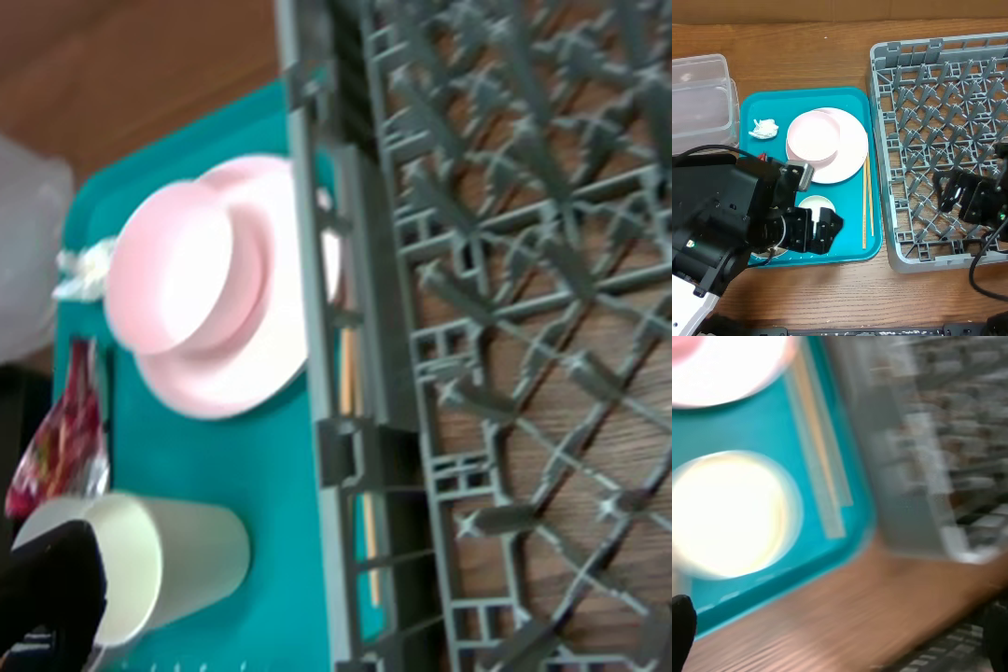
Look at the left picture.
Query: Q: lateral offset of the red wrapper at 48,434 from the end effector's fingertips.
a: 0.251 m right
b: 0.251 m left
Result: b
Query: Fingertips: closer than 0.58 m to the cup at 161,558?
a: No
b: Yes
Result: b
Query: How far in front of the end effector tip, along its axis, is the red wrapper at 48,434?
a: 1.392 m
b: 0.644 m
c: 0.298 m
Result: c
